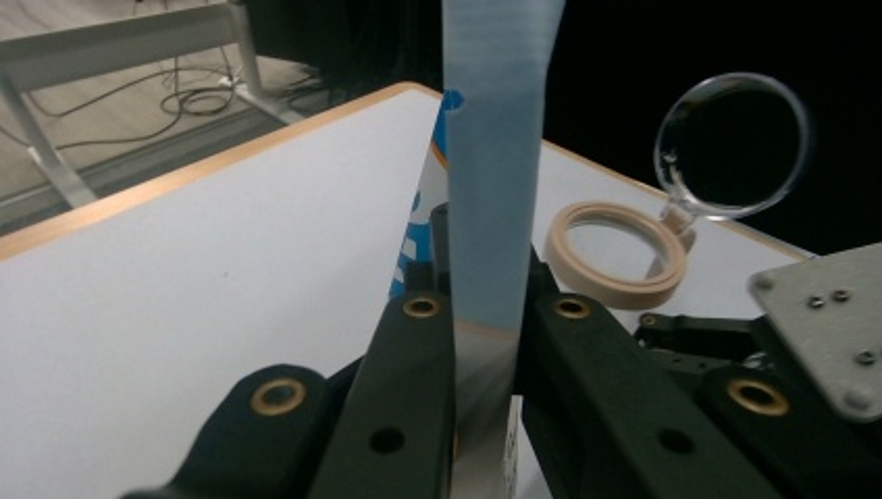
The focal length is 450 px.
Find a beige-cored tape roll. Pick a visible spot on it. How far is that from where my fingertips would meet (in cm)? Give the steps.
Where the fingertips would meet: pixel (481, 257), depth ≈ 11.2 cm
Beige-cored tape roll: pixel (623, 294), depth ≈ 24.0 cm
Ahead = object depth − fingertip depth = 24.0 − 11.2 = 12.8 cm
Right of the fingertips ≈ 8.7 cm
Down from the fingertips ≈ 2.2 cm
Straight-line distance = √(ahead² + right² + down²) = √(12.8² + 8.7² + 2.2²) = 15.6 cm
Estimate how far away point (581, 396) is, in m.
0.060
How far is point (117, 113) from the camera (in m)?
1.805
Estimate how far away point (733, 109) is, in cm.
24.7
